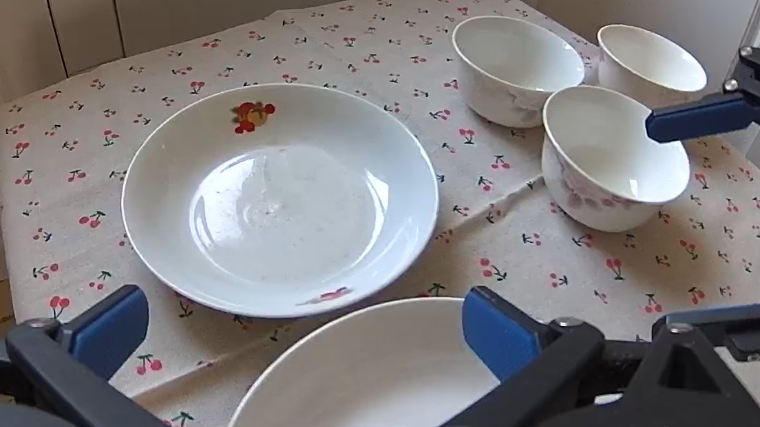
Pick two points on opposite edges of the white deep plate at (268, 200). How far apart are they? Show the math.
True span ≈ 17.7 cm
Edge pixels: (122, 200), (437, 200)
Span in pixels = 437 − 122 = 315 px
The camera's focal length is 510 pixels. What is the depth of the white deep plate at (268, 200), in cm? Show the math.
Depth = focal length × true span ÷ span in pixels = 510 × 17.7 ÷ 315 = 28.7 cm
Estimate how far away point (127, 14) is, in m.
0.64
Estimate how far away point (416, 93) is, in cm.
40.4
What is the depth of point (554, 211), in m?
0.31
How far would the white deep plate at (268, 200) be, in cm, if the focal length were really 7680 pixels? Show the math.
Depth = focal length × true span ÷ span in pixels = 7680 × 17.7 ÷ 315 = 431.5 cm
